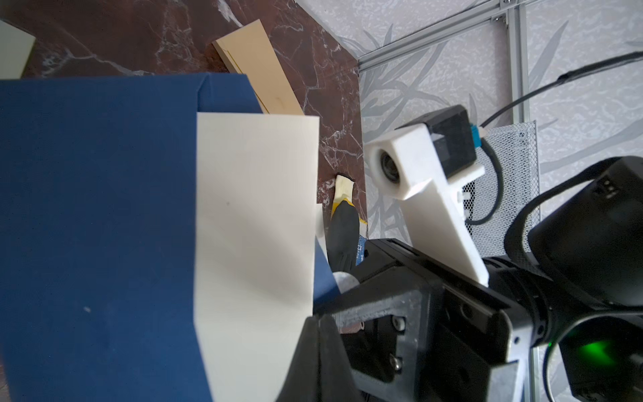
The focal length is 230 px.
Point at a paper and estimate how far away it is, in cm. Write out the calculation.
Pixel: (255, 223)
Edges: (195, 256), (313, 259)
Apparent span = sqrt((313 - 195)**2 + (259 - 256)**2) = 118 px
True span ~ 5.4 cm
Depth = focal length * true span / apparent span = 230 * 5.4 / 118 = 10.5 cm
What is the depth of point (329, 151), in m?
0.515
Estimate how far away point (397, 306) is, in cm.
11.1
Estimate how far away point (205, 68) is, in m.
0.282
